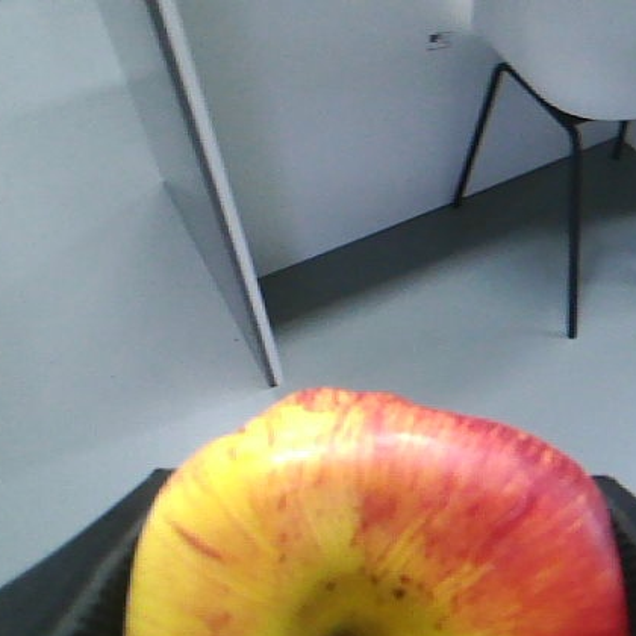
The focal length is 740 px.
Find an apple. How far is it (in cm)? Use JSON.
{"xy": [373, 545], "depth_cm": 9.0}
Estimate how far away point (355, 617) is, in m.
0.092
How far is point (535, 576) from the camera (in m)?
0.090
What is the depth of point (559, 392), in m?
1.562
